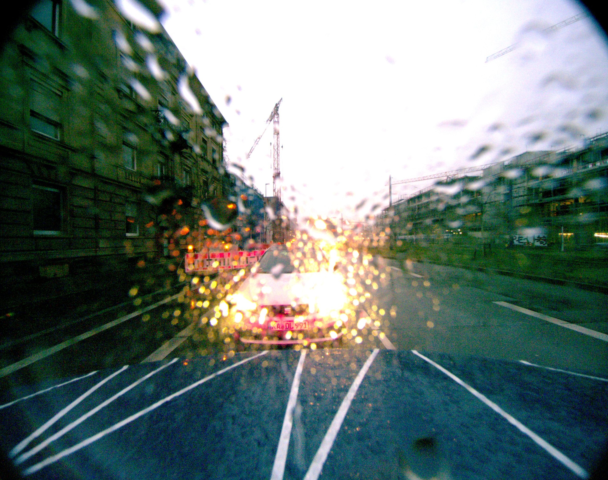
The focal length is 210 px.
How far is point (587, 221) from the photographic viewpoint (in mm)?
36828

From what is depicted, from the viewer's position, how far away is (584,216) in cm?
3560

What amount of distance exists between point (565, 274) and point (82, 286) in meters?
18.1

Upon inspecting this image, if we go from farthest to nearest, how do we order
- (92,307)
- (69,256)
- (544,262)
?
(544,262) > (69,256) > (92,307)

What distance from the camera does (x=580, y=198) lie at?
37.9 meters

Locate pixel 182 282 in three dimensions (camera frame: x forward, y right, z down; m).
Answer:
(8.96, -5.14, 1.70)

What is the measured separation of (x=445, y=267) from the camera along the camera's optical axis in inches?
413

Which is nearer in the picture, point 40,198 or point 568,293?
point 568,293

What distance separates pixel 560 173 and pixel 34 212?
216 feet

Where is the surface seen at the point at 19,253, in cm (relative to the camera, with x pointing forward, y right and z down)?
(702, -940, 37)

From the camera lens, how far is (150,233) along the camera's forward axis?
42.1ft

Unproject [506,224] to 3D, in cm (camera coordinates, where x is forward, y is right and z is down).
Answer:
(5005, 4709, -418)

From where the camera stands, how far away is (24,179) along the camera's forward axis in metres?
7.21

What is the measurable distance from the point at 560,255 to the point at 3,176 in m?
32.9

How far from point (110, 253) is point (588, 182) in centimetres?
6014

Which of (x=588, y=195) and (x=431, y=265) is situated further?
(x=588, y=195)

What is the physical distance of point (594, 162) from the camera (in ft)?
124

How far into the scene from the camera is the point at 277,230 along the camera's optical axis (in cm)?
3594

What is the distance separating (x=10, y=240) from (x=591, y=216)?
62680 millimetres

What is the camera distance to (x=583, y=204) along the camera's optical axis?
39.5 meters

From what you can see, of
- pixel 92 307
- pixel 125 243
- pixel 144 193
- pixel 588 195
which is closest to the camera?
pixel 92 307

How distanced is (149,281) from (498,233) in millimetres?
65421

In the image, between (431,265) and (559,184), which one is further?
(559,184)
